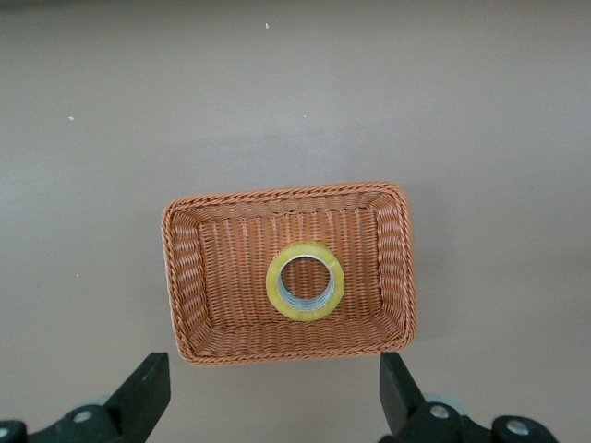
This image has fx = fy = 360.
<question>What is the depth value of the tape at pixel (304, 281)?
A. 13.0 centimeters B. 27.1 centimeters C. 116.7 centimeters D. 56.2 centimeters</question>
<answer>D</answer>
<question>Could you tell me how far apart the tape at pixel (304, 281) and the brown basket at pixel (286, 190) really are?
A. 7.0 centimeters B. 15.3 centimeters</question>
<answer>B</answer>
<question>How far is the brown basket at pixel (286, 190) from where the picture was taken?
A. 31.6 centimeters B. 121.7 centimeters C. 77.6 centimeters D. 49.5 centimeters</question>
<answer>D</answer>
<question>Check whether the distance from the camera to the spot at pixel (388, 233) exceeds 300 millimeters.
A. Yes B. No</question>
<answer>A</answer>
